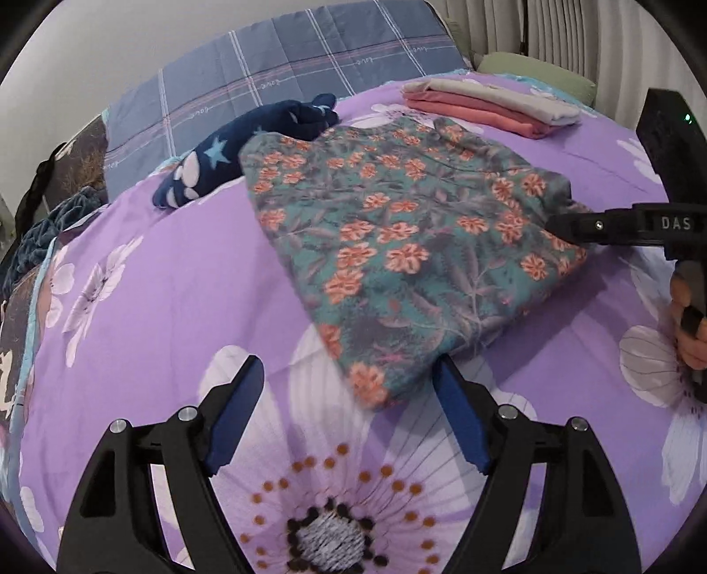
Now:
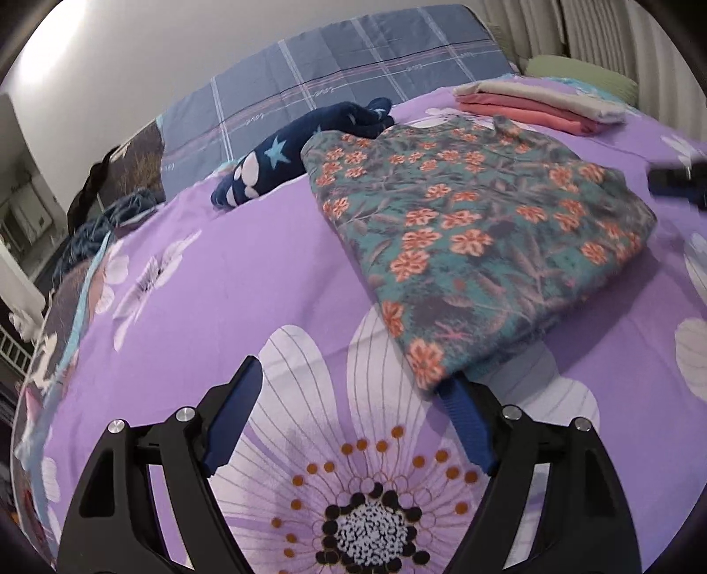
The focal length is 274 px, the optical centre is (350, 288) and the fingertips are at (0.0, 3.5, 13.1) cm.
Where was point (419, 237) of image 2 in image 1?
[354, 254]
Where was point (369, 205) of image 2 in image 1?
[304, 218]
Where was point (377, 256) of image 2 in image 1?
[312, 275]
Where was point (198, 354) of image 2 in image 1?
[149, 373]
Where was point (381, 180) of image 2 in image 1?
[318, 187]
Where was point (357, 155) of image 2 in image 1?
[296, 159]
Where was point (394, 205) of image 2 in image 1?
[330, 217]
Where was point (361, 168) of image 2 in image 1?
[299, 173]
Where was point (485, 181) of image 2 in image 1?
[425, 189]
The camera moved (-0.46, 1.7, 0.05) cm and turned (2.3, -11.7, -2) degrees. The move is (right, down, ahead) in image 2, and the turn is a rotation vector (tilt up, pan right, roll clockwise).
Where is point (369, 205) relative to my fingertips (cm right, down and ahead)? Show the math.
Match in image 1: (304, 218)
Lens distortion: small
Without the rotation = (304, 218) rotated by (-2.3, 11.7, 2) degrees = (363, 230)
Parallax in y = 230 - 205 = 25 px
Pixels from centre = 230 - 288 = -58 px
Depth = (focal length * move down - pixels from centre * move ahead) / parallax = (274 * 1.7 - (-58) * 0.05) / 25 = (465.8 - (-2.9)) / 25 = 468.7 / 25 = 18.7 cm
Right of the camera = (x - centre x) * depth / focal length = (369 - 350) * 18.7 / 274 = 1.3 cm
Down from the camera = (y - centre y) * depth / focal length = (205 - 288) * 18.7 / 274 = -5.7 cm
From the fingertips = (right, down, depth) - fingertips = (1.3, -5.7, 18.7) - (0.0, 3.5, 13.1) = (1.3, -9.2, 5.6) cm
Between the fingers? no
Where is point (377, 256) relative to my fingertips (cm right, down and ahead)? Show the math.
Match in image 1: (312, 275)
Lens distortion: small
Without the rotation = (312, 275) rotated by (-2.3, 11.7, 2) degrees = (369, 286)
Parallax in y = 286 - 256 = 30 px
Pixels from centre = 286 - 288 = -2 px
Depth = (focal length * move down - pixels from centre * move ahead) / parallax = (274 * 1.7 - (-2) * 0.05) / 30 = (465.8 - (-0.1)) / 30 = 465.9 / 30 = 15.5 cm
Right of the camera = (x - centre x) * depth / focal length = (377 - 350) * 15.5 / 274 = 1.5 cm
Down from the camera = (y - centre y) * depth / focal length = (256 - 288) * 15.5 / 274 = -1.8 cm
From the fingertips = (right, down, depth) - fingertips = (1.5, -1.8, 15.5) - (0.0, 3.5, 13.1) = (1.5, -5.3, 2.4) cm
Between the fingers? no
